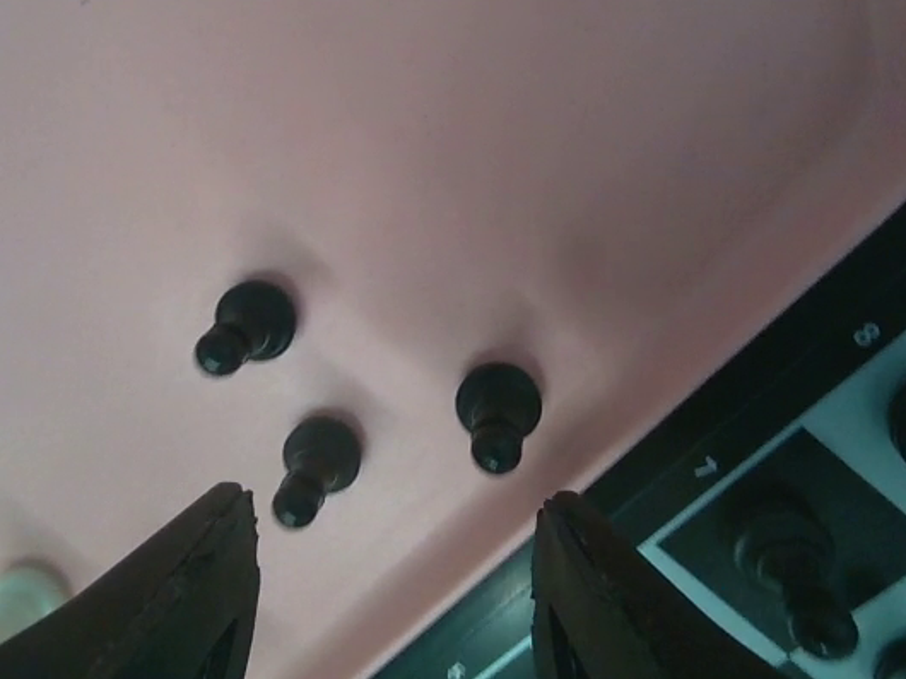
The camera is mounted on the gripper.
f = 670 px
* **estimated width of the black pawn located at <253, 327>:** 1.4 cm
